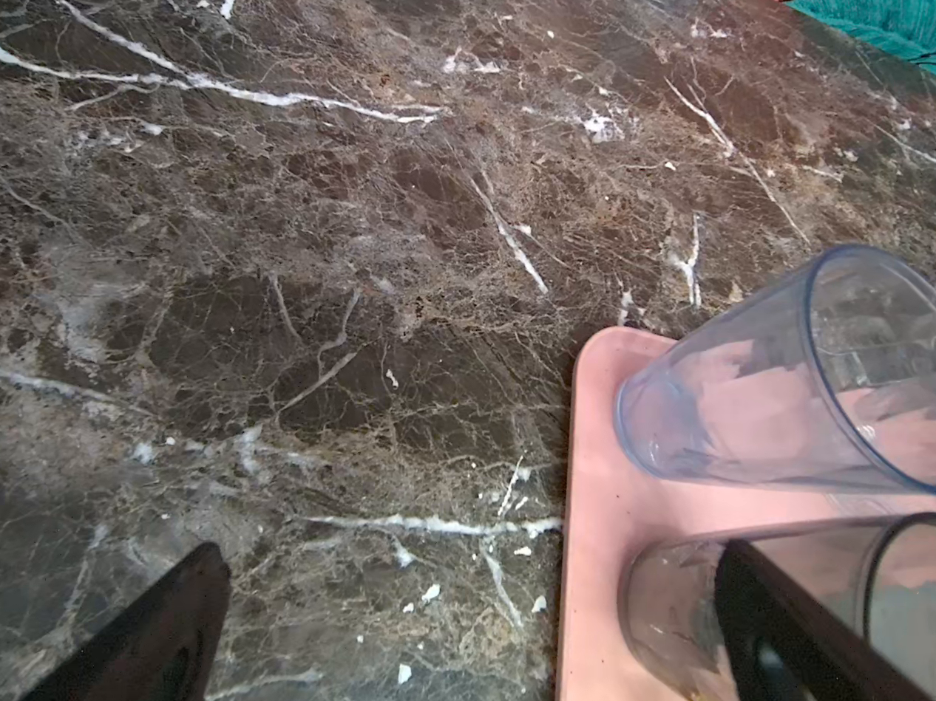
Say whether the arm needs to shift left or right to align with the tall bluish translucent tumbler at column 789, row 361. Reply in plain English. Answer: Right for the tall bluish translucent tumbler at column 789, row 361.
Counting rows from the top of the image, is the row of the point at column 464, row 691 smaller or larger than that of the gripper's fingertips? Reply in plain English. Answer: The row number is larger for the point at column 464, row 691.
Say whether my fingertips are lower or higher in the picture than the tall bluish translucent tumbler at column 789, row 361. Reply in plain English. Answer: The fingertips are lower in the picture.
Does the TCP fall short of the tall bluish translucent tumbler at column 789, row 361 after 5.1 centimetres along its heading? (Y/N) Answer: Y
